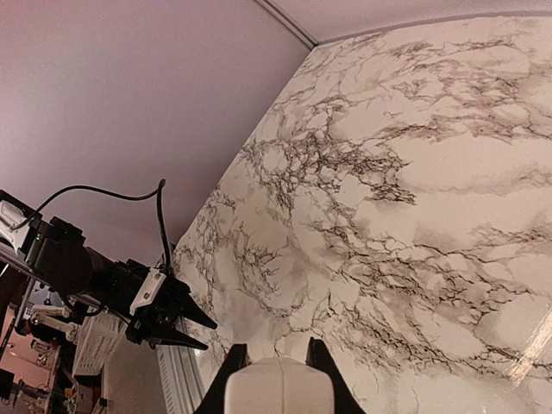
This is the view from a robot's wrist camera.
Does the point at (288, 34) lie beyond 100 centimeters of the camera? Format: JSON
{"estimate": false}
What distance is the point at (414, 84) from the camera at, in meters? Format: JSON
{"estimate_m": 0.367}
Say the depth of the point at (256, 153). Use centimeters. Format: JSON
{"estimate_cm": 66.9}
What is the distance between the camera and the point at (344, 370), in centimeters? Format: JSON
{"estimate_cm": 25.0}
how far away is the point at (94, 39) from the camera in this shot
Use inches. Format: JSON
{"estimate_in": 22.9}
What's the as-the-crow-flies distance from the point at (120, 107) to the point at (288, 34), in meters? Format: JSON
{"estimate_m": 0.515}
